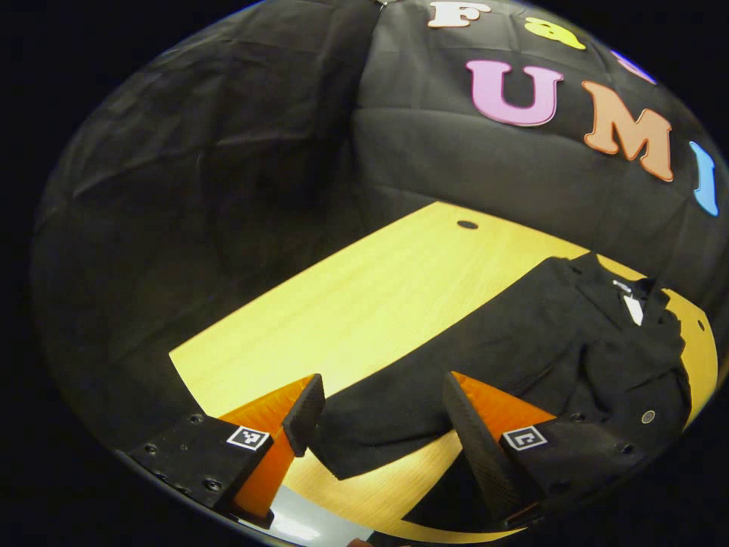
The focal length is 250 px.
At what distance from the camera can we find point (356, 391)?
7.16 inches

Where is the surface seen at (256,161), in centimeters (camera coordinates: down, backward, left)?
(-32.2, -51.0, 28.4)

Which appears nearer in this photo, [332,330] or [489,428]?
[489,428]

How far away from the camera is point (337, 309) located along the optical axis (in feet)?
0.92

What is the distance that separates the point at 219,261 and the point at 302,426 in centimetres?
55.0

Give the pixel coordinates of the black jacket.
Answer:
(569, 357)

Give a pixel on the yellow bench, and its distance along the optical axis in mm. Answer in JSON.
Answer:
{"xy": [372, 289], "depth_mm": 309}

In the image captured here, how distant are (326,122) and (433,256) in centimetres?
64.4

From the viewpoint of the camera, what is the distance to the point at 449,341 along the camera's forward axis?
0.23 meters

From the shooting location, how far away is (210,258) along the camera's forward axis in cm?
49.3

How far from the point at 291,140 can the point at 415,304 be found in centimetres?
61.7

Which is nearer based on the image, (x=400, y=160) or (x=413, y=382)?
(x=413, y=382)

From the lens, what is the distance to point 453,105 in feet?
1.78

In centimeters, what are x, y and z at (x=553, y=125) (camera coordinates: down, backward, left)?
(-48.2, -38.4, -51.5)

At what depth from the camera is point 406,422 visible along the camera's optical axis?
153 mm

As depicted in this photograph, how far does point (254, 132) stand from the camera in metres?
0.46

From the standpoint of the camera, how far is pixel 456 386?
0.11 meters

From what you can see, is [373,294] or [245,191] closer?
[373,294]

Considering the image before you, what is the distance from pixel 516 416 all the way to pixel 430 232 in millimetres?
430
